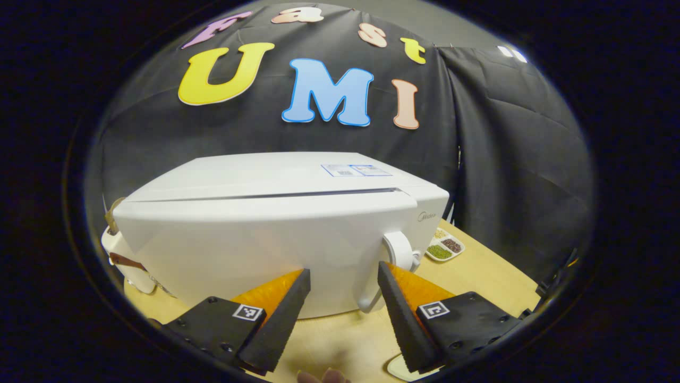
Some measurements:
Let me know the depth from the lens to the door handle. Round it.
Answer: approx. 14 cm
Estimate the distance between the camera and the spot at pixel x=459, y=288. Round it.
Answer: approx. 27 cm
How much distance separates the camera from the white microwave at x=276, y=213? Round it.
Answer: approx. 11 cm
